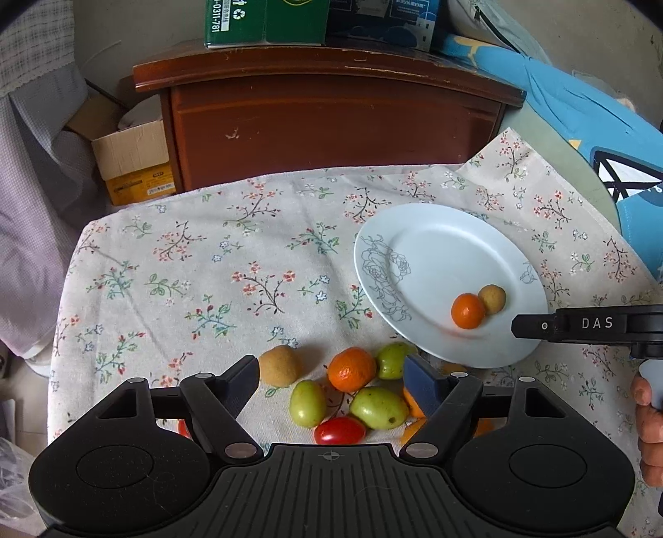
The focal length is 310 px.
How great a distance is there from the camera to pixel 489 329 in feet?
0.80

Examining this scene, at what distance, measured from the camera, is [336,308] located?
247 mm

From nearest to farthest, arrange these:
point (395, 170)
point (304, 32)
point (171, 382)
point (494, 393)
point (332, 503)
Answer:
point (332, 503)
point (494, 393)
point (171, 382)
point (304, 32)
point (395, 170)

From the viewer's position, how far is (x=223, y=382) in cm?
10.7

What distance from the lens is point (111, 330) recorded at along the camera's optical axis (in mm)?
207

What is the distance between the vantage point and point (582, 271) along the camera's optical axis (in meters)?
0.30

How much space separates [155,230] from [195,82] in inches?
6.18

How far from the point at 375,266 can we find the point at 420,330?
0.231 feet

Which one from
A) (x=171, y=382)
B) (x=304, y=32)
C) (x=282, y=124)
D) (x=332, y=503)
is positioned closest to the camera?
(x=332, y=503)

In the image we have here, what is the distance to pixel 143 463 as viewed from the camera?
48 millimetres

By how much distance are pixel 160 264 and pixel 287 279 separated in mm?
124

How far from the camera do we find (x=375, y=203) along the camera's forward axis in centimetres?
33.6

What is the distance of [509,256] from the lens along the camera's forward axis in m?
0.30

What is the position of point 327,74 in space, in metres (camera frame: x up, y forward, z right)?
(0.210, 0.254, -0.005)

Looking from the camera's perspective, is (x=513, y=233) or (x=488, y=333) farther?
(x=513, y=233)

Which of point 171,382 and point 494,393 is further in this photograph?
point 171,382

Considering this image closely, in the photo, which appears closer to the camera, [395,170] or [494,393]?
[494,393]

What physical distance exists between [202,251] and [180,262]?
0.077 ft

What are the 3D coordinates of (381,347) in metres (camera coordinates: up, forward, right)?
(-0.046, 0.230, 0.037)

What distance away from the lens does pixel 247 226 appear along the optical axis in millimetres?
295

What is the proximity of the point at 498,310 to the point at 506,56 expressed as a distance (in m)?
0.41

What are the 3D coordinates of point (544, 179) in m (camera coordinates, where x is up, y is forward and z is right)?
(0.143, 0.327, 0.285)

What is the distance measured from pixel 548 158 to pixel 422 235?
23.7cm
